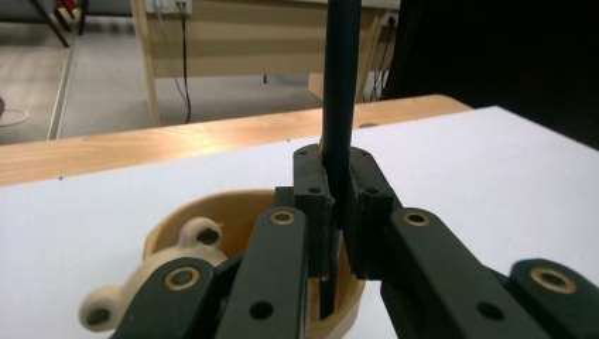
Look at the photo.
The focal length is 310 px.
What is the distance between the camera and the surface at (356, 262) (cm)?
Close to 8.4 cm.
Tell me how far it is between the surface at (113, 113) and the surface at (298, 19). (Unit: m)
Roughly 1.164 m in a straight line.
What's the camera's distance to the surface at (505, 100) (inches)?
Around 38.5 in.
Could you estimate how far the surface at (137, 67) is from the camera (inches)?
Depth: 93.8 in.
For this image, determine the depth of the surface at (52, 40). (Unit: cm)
It's roughly 265.5 cm from the lens.
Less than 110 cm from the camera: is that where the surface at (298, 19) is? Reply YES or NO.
NO.
